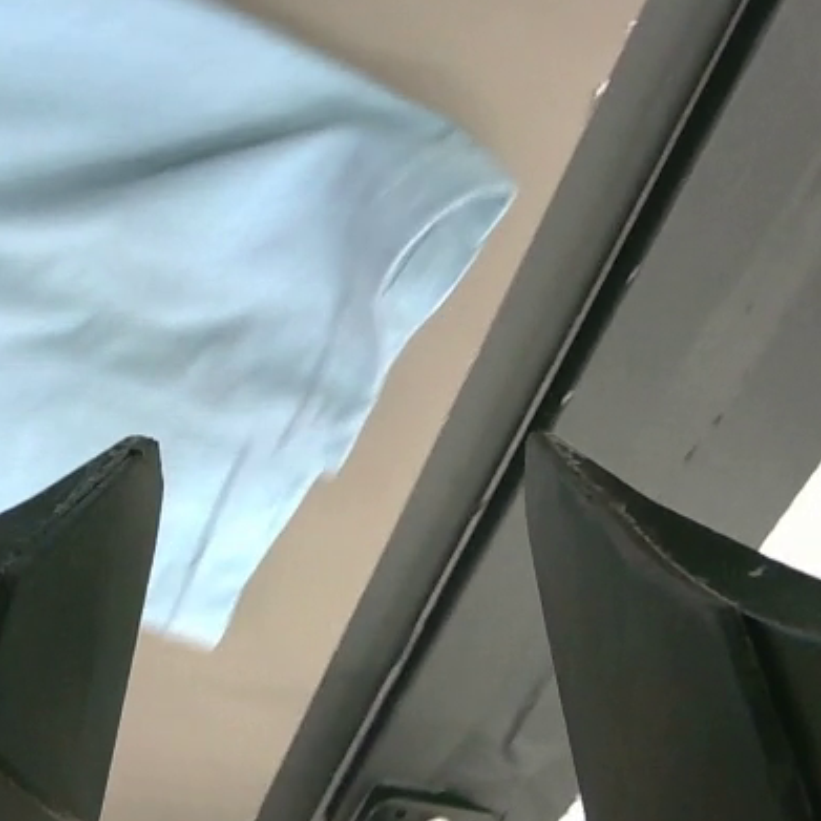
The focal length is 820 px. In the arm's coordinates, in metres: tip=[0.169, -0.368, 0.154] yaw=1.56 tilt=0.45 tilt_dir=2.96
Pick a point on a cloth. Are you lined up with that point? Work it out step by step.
Cloth: at (3, 211)
Spot straight below the gripper: (312, 247)
Offset right in the picture: about -0.100 m
Offset up in the picture: about 0.011 m
Picture right, in the arm's axes = (cos(yaw), sin(yaw)) = (cos(1.56), sin(1.56)) = (0.011, 1.000)
Picture up, in the arm's axes = (-sin(yaw), cos(yaw)) = (-1.000, 0.011)
Move = offset right * picture right + offset up * picture up = -0.100 * (0.011, 1.000) + 0.011 * (-1.000, 0.011) = (-0.012, -0.100) m
New position = tip + move = (0.169, -0.368) + (-0.012, -0.100) = (0.157, -0.468) m
Distance to move = sqrt((-0.012)^2 + (-0.100)^2) = 0.101 m
Lined up (within 0.02 m)? 0.101 >= 0.02, so no
